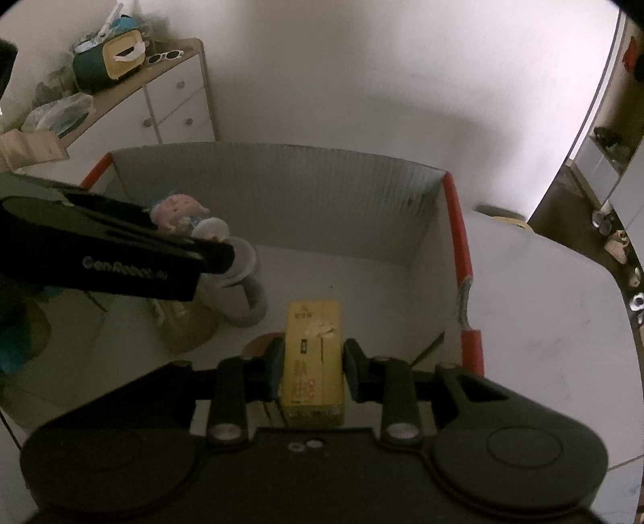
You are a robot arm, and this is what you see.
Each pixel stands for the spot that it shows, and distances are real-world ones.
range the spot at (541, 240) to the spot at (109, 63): 95.8 centimeters
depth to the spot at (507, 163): 82.0 centimeters
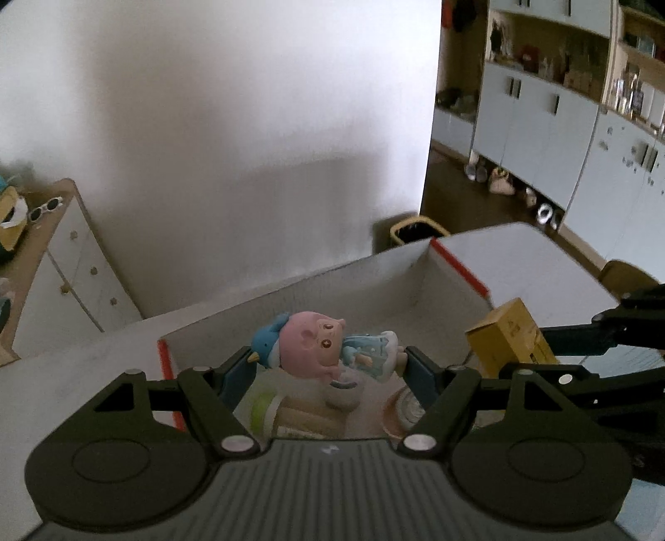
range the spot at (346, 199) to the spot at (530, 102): 156.1 centimeters
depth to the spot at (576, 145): 130.9 centimeters
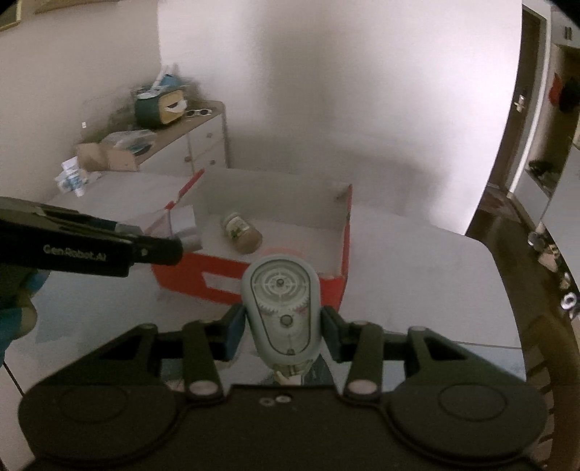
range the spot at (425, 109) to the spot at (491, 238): 141.8 centimeters
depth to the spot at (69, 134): 66.2 centimeters
